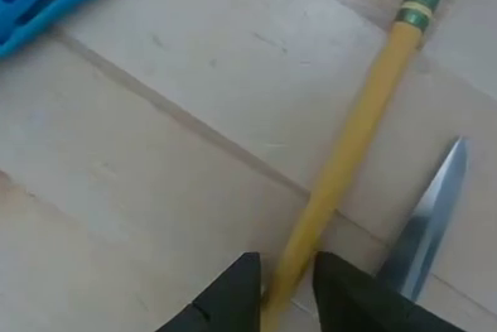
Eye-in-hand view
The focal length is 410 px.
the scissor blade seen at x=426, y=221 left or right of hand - Right
